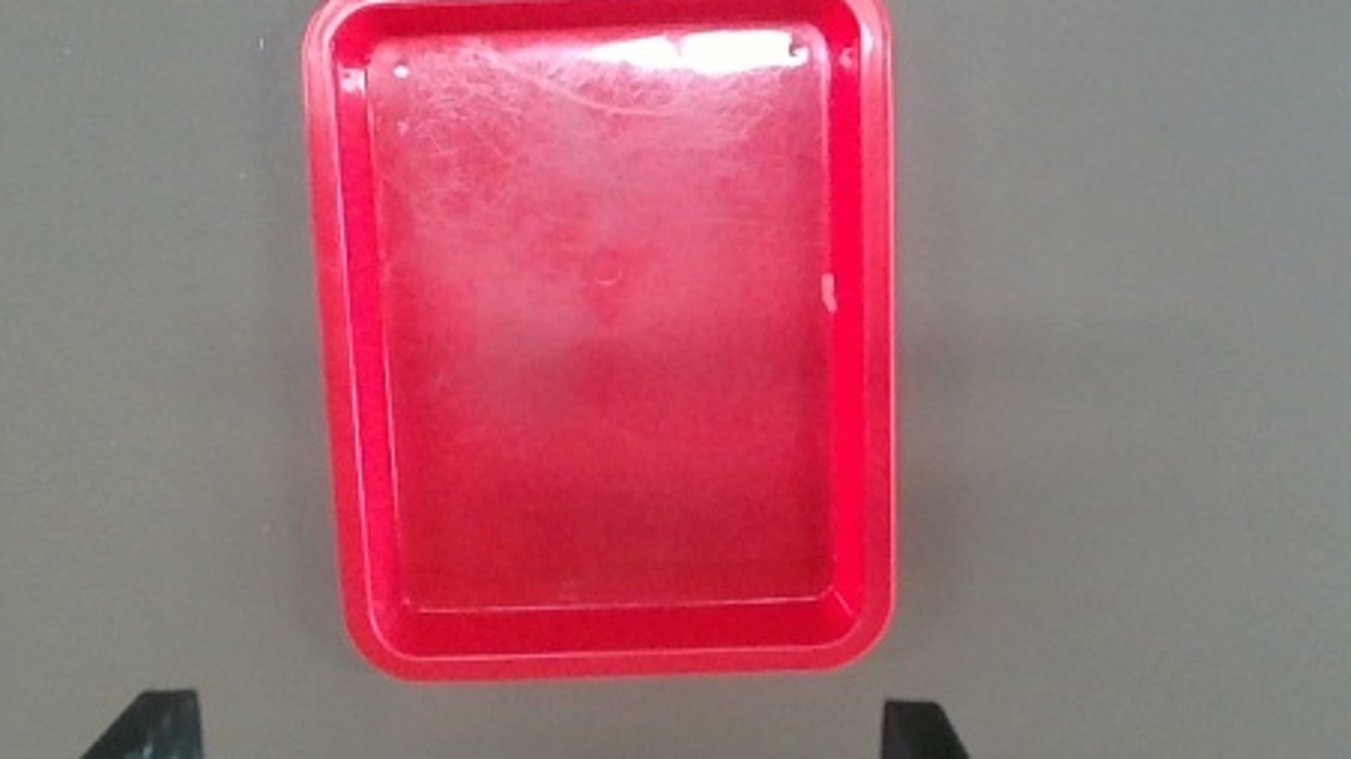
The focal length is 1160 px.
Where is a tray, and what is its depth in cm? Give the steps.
Pixel: (605, 186)
Edge pixels: (325, 328), (893, 312)
Size in the image = sqrt((893 - 325)**2 + (328 - 312)**2) = 568 px
True size ~ 26.4 cm
Distance = focal length * true size / size in the image = 1160 * 26.4 / 568 = 53.9 cm
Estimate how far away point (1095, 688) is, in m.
0.589
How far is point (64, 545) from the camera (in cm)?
58.6
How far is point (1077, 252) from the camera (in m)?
0.559
